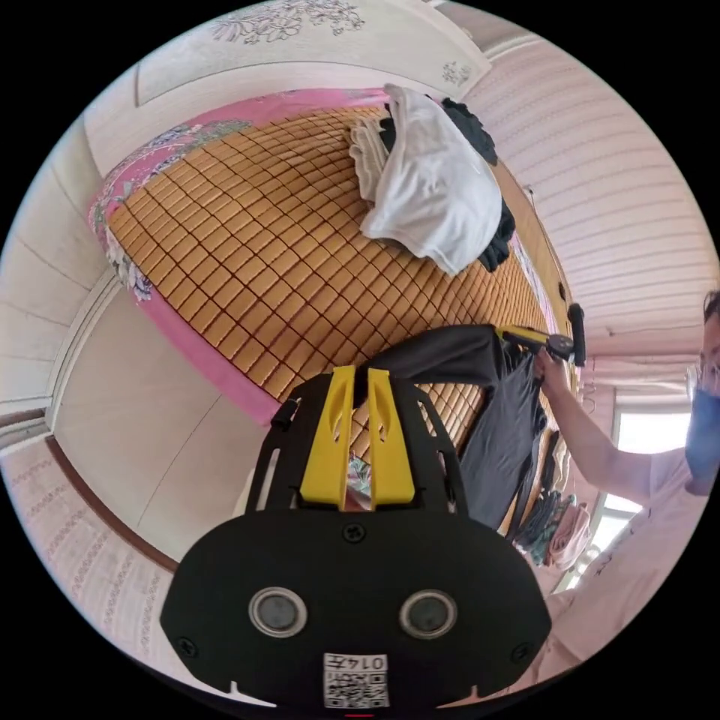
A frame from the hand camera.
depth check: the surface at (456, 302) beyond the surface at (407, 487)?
Yes
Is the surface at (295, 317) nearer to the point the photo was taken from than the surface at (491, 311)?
Yes
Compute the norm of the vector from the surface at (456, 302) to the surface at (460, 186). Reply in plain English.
The 3D distance between the surface at (456, 302) and the surface at (460, 186) comes to 9.9 inches.
